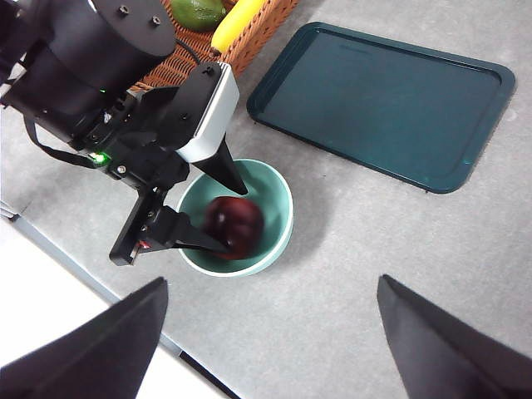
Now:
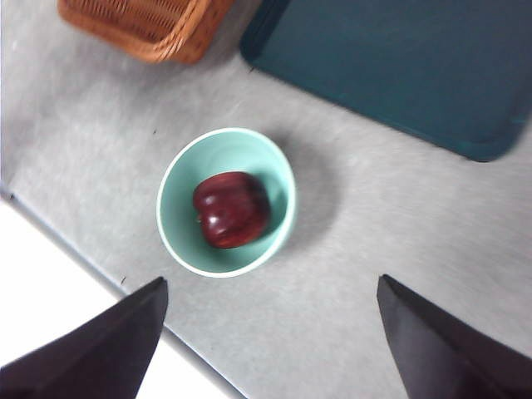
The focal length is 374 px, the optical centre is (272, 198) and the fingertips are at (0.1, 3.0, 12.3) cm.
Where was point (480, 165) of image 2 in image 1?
[438, 196]
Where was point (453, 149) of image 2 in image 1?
[417, 183]
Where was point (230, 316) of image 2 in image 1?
[229, 324]
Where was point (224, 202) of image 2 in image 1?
[230, 218]
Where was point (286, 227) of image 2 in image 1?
[282, 241]
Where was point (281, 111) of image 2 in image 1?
[279, 154]
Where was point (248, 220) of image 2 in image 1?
[250, 232]
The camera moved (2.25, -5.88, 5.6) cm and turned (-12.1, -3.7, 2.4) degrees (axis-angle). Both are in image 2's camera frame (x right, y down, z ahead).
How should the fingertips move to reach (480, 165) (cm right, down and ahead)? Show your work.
In image 1: (438, 196)
Lens distortion: small
Without the rotation = (438, 196) rotated by (12.1, 3.7, -2.4) degrees = (471, 106)
Parallax in y = 106 - 165 = -59 px
Pixels from centre = 106 - 198 = -92 px
Depth = (focal length * move down - pixels from centre * move ahead) / parallax = (374 * (-5.88) - (-92) * 5.6) / (-59) = (-2199.12 - (-515.2)) / (-59) = -1683.92 / (-59) = 28.5 cm
Right of the camera ~ 15.7 cm
Down from the camera ~ -2.5 cm
Offset = (right, down, depth) - fingertips = (15.7, -2.5, 28.5) - (0.1, 3.0, 12.3) = (15.6, -5.5, 16.2) cm
Between the fingers? no
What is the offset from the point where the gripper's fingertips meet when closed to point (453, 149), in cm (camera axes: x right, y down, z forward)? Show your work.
In image 1: (417, 183)
Lens distortion: small
Without the rotation = (417, 183) rotated by (12.1, 3.7, -2.4) degrees = (449, 93)
Parallax in y = 93 - 149 = -56 px
Pixels from centre = 93 - 198 = -105 px
Depth = (focal length * move down - pixels from centre * move ahead) / parallax = (374 * (-5.88) - (-105) * 5.6) / (-56) = (-2199.12 - (-588)) / (-56) = -1611.12 / (-56) = 28.8 cm
Right of the camera = (x - centre x) * depth / focal length = (453 - 272) * 28.8 / 374 = 13.9 cm
Down from the camera = (y - centre y) * depth / focal length = (149 - 198) * 28.8 / 374 = -3.8 cm
Offset = (right, down, depth) - fingertips = (13.9, -3.8, 28.8) - (0.1, 3.0, 12.3) = (13.8, -6.8, 16.5) cm
Between the fingers? no
